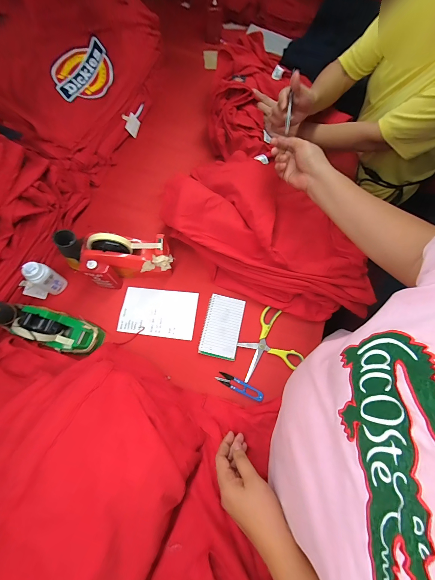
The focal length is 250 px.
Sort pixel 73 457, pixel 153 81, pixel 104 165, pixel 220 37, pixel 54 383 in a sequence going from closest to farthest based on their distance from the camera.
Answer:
pixel 73 457
pixel 54 383
pixel 104 165
pixel 153 81
pixel 220 37

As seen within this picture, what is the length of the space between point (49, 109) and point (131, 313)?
0.516m

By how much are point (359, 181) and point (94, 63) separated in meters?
0.888

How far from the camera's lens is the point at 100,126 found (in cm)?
65.2

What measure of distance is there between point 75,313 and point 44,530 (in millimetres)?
360

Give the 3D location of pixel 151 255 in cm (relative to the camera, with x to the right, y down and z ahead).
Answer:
(-14.3, -7.7, 53.3)

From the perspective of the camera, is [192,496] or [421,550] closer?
[421,550]

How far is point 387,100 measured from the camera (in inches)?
25.14

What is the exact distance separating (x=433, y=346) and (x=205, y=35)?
1218 millimetres

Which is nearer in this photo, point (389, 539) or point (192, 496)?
point (389, 539)

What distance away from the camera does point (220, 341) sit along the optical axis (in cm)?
54.8

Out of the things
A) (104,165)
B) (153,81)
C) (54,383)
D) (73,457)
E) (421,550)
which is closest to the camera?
(421,550)

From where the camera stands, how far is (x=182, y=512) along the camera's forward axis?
445mm

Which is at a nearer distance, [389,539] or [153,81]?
[389,539]

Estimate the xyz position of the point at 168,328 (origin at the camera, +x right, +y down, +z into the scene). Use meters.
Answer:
(-0.110, 0.087, 0.562)

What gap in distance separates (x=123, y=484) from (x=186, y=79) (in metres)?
1.074

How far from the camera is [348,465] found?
0.761 feet

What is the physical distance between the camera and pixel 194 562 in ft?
1.377

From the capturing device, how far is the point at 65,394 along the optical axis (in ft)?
1.372

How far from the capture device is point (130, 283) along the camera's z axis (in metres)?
0.587

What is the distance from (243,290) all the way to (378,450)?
408 mm

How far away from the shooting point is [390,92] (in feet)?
2.056

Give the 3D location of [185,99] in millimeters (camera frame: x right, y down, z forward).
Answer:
(-105, -620, 784)
